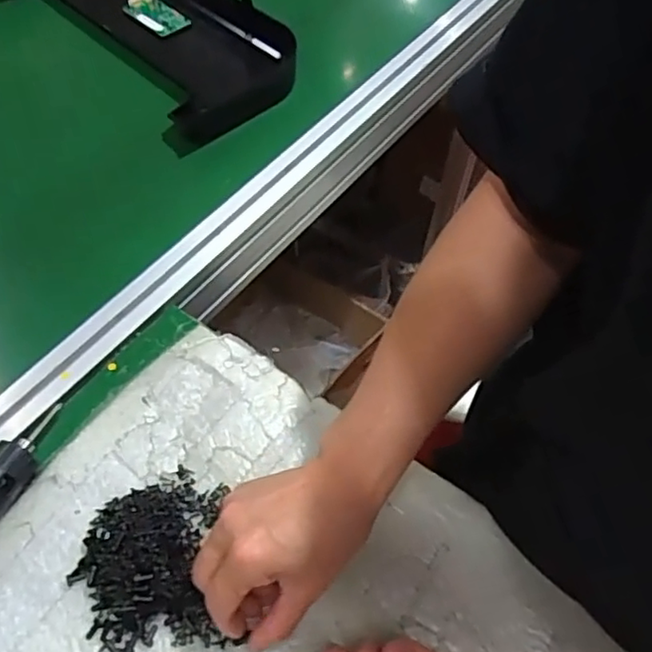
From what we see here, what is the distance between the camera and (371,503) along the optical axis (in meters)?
0.368

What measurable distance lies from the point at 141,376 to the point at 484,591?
11.22 inches

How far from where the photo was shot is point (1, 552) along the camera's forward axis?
0.409 meters

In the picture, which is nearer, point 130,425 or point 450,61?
point 130,425

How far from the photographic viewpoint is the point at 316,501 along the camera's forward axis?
35.9 cm

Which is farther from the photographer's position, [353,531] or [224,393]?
[224,393]

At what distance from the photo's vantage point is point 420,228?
1.642 meters

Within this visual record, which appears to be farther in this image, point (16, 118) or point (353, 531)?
point (16, 118)

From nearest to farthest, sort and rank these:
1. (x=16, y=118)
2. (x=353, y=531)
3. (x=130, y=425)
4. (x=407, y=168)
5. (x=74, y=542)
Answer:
(x=353, y=531)
(x=74, y=542)
(x=130, y=425)
(x=16, y=118)
(x=407, y=168)

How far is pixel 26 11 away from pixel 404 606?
84.7 centimetres

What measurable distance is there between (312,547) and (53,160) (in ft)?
1.690

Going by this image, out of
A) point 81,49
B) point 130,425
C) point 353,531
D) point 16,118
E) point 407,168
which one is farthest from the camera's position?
point 407,168

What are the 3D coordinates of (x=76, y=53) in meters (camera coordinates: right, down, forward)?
(-0.307, -0.335, 0.731)

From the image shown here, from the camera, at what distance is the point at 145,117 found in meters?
0.667

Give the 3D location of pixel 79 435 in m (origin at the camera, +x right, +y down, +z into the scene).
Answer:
(-0.186, 0.083, 0.462)

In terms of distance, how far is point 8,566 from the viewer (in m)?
0.404

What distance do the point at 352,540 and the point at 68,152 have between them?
1.709 feet

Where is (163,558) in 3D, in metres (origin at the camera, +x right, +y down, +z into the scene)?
(-0.106, 0.149, 0.404)

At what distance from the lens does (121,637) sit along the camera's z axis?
38.5 cm

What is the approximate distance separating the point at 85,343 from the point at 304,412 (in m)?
0.193

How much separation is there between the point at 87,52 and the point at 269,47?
0.737ft

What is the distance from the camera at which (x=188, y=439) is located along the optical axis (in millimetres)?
463

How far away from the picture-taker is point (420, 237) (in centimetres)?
164.8
